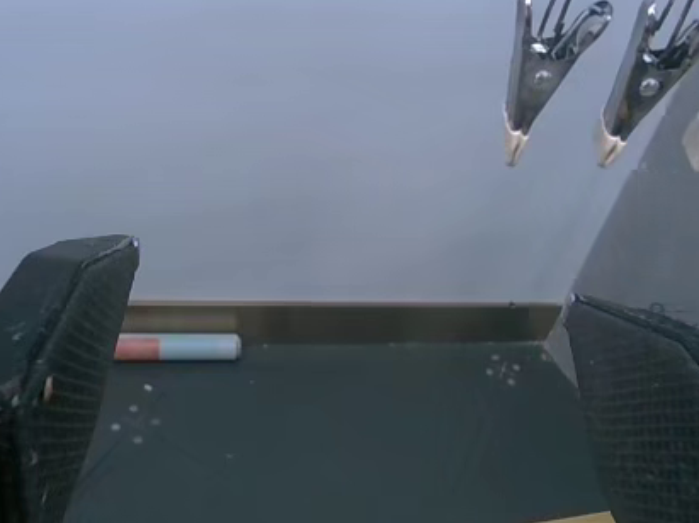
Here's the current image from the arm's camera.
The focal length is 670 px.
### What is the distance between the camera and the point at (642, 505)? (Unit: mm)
84 millimeters

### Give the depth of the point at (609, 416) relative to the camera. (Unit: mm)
93 millimeters

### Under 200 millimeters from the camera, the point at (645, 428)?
Yes

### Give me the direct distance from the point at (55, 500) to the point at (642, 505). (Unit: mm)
69 millimeters

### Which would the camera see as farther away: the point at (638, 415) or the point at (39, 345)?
The point at (638, 415)

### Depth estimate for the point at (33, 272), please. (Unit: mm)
76 millimeters

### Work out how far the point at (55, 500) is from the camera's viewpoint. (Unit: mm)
71 millimeters

